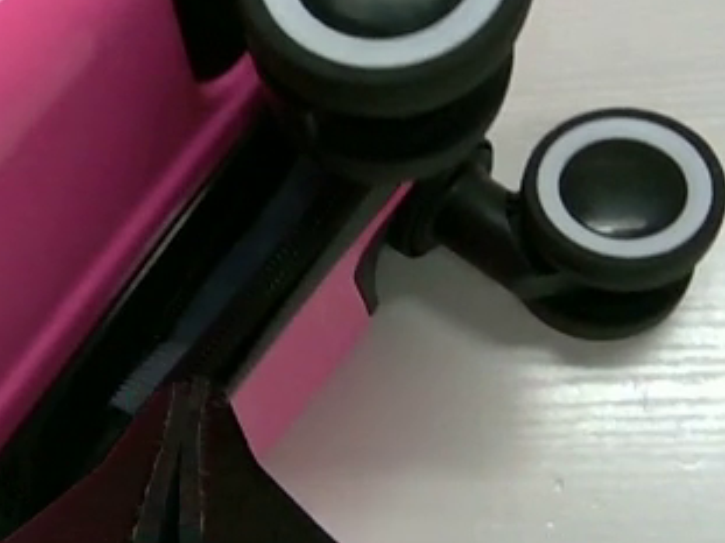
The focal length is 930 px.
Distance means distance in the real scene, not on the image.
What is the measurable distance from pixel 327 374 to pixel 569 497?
0.274ft

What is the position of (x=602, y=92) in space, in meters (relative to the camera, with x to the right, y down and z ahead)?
(0.081, -0.062, 0.333)

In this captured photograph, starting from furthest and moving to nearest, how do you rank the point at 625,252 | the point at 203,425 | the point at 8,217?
the point at 625,252 > the point at 8,217 > the point at 203,425

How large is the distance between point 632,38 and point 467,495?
169 mm

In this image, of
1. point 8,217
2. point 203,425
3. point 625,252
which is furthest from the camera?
point 625,252

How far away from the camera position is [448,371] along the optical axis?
1.002 feet

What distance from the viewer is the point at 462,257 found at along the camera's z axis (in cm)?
29.5

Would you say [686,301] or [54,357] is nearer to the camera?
[54,357]

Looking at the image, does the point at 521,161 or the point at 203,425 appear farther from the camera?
the point at 521,161

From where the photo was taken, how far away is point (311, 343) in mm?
278

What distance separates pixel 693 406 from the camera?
29.1cm

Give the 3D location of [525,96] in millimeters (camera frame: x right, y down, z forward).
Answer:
(56, -61, 337)

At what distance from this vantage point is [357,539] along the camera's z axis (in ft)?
0.954

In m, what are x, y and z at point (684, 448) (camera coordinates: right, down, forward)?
(0.094, 0.052, 0.286)

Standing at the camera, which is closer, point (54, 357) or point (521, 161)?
point (54, 357)

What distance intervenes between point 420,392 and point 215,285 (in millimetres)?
105

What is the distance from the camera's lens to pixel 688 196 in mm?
273

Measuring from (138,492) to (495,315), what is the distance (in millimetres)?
226

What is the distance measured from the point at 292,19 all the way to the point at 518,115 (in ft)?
0.593

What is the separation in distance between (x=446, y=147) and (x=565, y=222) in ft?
0.304

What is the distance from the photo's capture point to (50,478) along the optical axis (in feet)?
0.672

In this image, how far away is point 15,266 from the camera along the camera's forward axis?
0.183m

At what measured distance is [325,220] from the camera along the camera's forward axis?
0.222 metres
